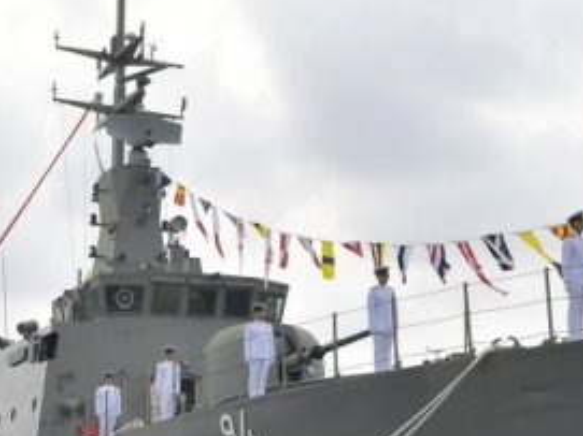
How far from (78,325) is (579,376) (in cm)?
926

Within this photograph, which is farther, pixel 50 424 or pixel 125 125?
pixel 125 125

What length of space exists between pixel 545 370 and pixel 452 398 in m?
0.88

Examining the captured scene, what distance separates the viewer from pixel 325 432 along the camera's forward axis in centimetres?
974

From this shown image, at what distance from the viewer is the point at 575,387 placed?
822 cm

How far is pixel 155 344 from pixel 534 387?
26.9 feet

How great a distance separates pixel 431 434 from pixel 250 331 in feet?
9.48

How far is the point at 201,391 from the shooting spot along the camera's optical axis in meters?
13.1

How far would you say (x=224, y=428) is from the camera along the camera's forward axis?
10830 millimetres

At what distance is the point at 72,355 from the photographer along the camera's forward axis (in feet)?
51.1

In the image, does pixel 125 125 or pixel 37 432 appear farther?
pixel 125 125

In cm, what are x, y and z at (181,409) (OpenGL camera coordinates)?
(-133, -235, -1276)

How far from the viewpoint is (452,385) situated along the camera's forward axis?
28.4ft

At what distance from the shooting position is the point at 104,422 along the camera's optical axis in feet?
44.2

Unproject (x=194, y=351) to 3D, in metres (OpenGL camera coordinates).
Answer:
(-1.42, -1.99, -15.51)

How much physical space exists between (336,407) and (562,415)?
7.59 ft

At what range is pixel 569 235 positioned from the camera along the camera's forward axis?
954cm

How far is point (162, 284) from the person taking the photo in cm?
1577

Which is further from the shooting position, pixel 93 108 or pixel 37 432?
pixel 93 108

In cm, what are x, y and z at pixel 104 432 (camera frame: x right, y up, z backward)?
(-237, -276, -1337)

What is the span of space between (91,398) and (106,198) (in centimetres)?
407
